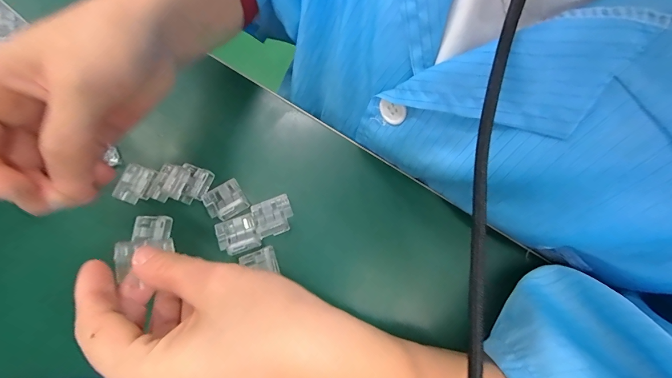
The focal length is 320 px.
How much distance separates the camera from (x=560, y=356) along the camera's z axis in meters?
0.150

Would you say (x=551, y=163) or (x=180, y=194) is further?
(x=180, y=194)

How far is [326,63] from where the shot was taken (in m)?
0.239

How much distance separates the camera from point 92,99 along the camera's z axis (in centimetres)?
14.6

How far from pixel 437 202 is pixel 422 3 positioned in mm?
162

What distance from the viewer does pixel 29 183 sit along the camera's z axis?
146 millimetres

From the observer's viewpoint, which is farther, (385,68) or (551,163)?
(385,68)

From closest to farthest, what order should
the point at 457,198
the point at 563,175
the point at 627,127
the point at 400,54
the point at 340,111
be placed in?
the point at 627,127, the point at 563,175, the point at 400,54, the point at 457,198, the point at 340,111

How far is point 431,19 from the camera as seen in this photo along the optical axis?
16.4 cm

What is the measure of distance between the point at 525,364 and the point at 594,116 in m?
0.116

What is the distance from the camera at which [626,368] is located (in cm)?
14.6

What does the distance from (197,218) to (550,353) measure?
0.233 meters

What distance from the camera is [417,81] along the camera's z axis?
0.580 ft

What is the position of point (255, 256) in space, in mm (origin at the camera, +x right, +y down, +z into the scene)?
(-58, 49, 229)

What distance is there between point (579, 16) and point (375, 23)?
101 mm

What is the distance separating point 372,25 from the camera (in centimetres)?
19.2

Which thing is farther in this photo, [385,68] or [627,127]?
[385,68]

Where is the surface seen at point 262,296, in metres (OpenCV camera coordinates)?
(-0.032, 0.047, 0.138)

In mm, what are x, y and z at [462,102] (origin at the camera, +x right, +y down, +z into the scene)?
(66, -45, 165)

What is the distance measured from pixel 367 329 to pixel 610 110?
0.137 m

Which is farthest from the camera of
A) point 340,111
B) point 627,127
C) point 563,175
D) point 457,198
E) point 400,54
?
point 340,111

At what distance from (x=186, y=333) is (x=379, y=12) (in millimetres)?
189

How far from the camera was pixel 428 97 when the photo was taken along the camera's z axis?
17.4 cm
